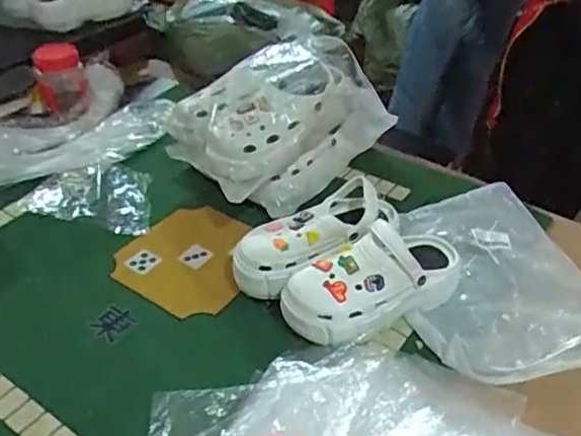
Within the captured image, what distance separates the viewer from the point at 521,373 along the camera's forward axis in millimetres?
756

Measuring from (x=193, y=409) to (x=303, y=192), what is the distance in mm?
443

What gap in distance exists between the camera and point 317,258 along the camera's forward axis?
2.666ft

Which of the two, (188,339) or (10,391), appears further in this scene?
(188,339)

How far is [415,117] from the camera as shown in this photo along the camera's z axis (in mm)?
2331

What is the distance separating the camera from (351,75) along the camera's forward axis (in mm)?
1027

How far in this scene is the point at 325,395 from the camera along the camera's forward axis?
0.672 m

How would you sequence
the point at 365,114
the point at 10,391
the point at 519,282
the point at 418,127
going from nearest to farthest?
the point at 10,391
the point at 519,282
the point at 365,114
the point at 418,127

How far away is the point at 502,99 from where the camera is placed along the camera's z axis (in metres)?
1.587

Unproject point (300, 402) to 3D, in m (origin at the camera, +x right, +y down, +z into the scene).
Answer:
(0.011, 0.200, 0.668)

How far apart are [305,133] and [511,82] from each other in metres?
0.840

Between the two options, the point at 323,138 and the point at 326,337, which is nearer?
the point at 326,337

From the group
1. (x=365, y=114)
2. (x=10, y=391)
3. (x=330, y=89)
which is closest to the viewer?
(x=10, y=391)

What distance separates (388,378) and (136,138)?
0.668 meters

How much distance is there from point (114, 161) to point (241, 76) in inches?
10.28

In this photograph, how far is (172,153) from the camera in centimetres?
103.8

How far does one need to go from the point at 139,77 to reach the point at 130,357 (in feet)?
2.421

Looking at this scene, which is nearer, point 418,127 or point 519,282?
point 519,282

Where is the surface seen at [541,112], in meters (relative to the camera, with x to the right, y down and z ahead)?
(0.657, -0.278, 1.600)

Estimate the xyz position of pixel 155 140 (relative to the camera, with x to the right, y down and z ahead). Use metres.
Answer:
(-0.254, -0.146, 1.155)

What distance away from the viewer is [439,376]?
0.713m

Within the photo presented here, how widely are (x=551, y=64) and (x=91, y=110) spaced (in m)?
1.094

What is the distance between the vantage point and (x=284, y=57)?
3.324 feet
